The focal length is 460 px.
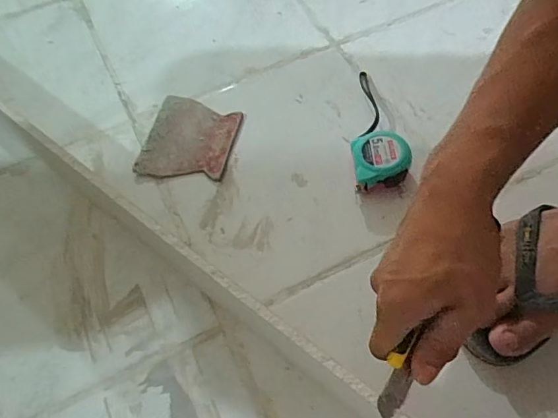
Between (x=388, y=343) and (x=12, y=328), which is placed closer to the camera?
(x=388, y=343)

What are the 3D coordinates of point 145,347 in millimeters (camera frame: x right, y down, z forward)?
(-131, 137, 456)

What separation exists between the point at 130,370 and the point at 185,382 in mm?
55

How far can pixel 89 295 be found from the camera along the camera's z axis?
0.487 meters

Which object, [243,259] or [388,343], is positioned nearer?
[388,343]

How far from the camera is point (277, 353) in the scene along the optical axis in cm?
44.9

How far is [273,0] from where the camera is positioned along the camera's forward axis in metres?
0.707

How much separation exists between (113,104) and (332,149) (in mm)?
300

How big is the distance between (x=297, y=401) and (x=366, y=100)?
0.377 m

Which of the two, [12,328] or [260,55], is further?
[260,55]

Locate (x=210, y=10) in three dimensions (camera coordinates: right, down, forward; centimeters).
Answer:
(-10.2, -29.8, 69.5)

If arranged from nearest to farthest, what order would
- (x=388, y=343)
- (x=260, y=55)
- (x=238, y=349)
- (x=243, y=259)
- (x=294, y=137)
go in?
(x=388, y=343), (x=238, y=349), (x=243, y=259), (x=294, y=137), (x=260, y=55)

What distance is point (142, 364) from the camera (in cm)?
44.7

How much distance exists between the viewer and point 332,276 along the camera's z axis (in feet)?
1.599

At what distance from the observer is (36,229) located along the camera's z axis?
0.526m

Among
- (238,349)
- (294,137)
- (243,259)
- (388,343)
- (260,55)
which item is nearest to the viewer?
(388,343)

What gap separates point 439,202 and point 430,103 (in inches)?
12.77

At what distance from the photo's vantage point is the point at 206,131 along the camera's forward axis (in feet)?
1.929

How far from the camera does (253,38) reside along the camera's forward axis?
0.675 metres

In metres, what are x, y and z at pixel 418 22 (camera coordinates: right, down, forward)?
(0.205, -0.274, 0.681)

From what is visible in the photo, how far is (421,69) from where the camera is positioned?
63.6 centimetres

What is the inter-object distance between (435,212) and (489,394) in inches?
8.72

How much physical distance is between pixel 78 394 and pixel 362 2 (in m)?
0.637
